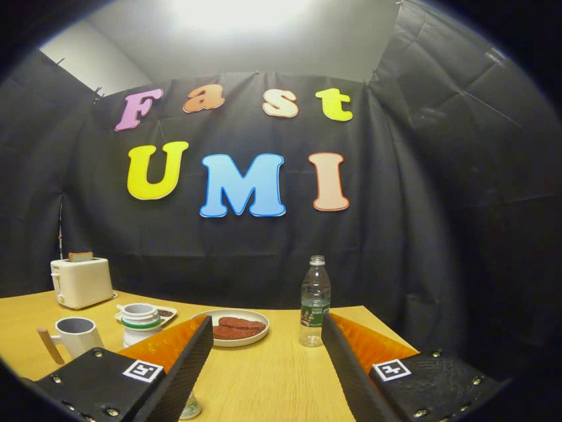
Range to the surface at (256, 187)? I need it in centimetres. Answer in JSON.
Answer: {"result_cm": 92.1}
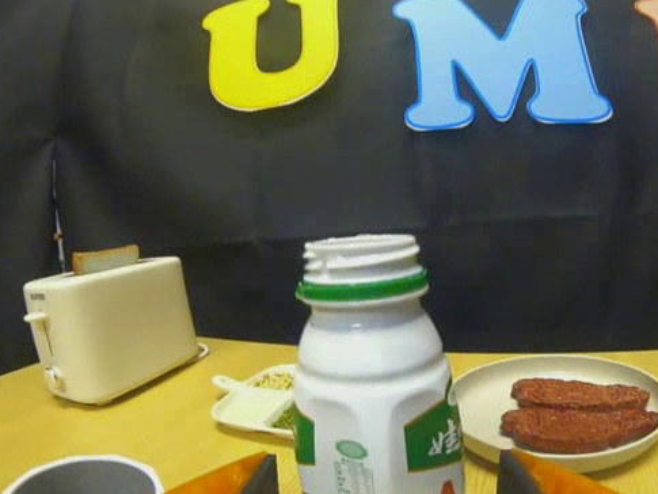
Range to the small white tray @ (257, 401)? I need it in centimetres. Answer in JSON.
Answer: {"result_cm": 45.4}
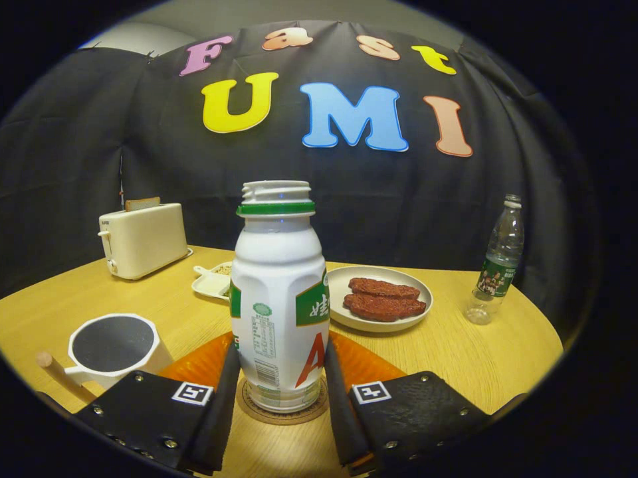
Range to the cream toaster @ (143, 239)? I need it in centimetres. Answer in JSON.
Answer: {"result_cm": 41.0}
